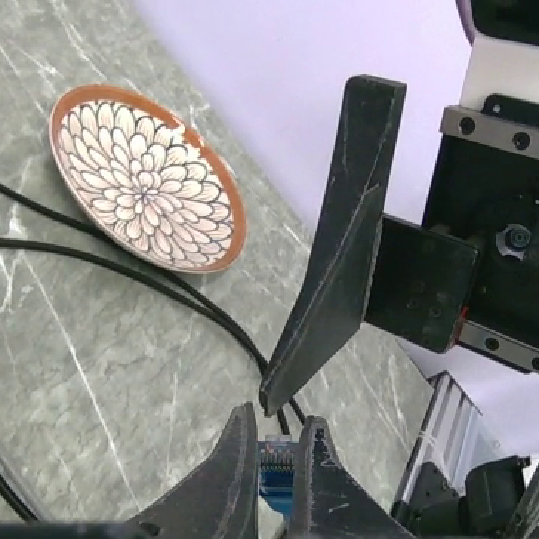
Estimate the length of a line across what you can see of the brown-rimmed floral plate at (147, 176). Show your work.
True size: about 20.6 cm
Opposite edges: (63, 95), (231, 263)
Apparent size = sqrt((231 - 63)^2 + (263 - 95)^2) = 238 px
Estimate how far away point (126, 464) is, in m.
0.429
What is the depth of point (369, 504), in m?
0.088
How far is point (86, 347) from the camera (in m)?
0.449
